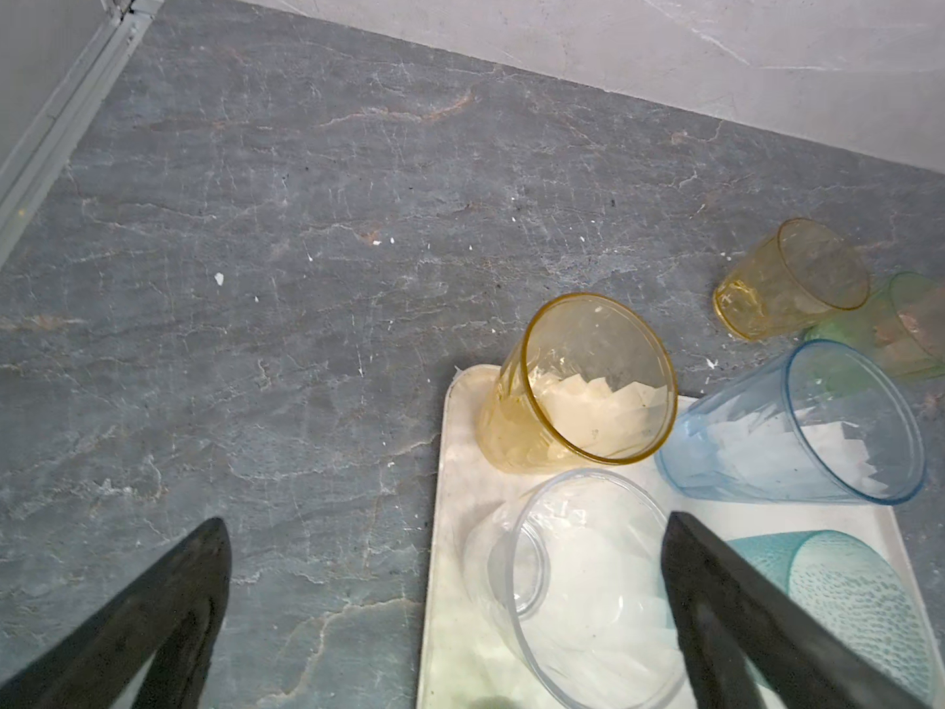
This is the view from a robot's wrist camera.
In 3D, how far are the fingertips from the beige tray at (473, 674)? No need to be exact. -> ~24 cm
